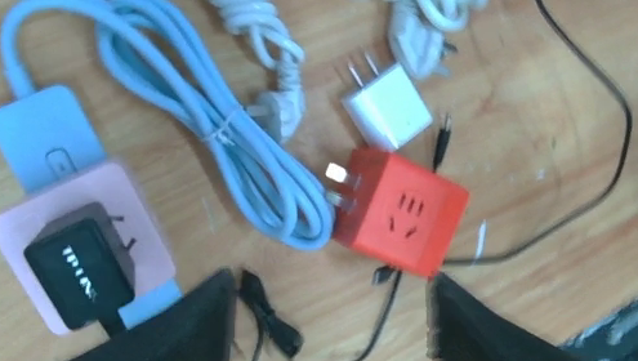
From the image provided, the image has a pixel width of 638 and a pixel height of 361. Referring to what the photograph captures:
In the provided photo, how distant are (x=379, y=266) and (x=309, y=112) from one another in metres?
0.12

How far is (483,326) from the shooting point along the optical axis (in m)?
0.10

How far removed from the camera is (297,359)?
1.210ft

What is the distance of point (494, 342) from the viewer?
0.09 meters

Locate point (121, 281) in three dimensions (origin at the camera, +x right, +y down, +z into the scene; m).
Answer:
(-0.070, 0.036, 0.199)

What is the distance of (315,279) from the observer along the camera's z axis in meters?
0.37

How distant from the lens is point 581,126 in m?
0.42

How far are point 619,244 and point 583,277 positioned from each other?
1.70 inches

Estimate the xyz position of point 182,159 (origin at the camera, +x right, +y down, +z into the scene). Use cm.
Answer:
(-8.1, -1.2, 33.3)

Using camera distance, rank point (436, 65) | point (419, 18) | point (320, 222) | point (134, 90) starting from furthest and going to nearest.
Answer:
point (436, 65) → point (419, 18) → point (320, 222) → point (134, 90)

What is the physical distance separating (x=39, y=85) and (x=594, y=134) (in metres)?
0.39

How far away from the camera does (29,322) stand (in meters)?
0.32

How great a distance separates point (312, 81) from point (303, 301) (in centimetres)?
14.2

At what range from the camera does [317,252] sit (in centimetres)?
36.6

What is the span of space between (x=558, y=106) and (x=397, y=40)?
151 mm

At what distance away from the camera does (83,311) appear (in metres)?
0.20

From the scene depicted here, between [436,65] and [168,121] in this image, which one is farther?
[436,65]

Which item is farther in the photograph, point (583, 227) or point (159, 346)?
point (583, 227)

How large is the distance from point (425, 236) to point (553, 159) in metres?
0.16

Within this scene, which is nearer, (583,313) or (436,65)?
(436,65)

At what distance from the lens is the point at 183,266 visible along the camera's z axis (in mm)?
340

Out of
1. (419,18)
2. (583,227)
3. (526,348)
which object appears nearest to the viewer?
(526,348)

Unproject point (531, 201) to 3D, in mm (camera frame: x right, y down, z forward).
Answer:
(160, 16, 415)
